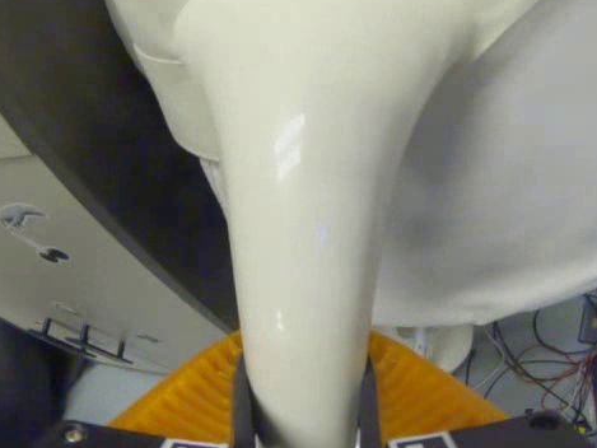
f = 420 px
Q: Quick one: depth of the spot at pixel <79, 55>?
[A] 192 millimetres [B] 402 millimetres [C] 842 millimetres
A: [A] 192 millimetres
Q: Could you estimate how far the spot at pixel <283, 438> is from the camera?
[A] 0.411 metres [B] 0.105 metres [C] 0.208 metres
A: [B] 0.105 metres
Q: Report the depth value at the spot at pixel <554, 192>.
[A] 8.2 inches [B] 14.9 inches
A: [A] 8.2 inches
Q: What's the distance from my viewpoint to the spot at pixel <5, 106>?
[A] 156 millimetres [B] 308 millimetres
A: [A] 156 millimetres
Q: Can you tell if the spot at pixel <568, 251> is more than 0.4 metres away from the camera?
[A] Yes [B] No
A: [B] No
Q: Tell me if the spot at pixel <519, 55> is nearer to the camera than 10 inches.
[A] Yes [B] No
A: [A] Yes
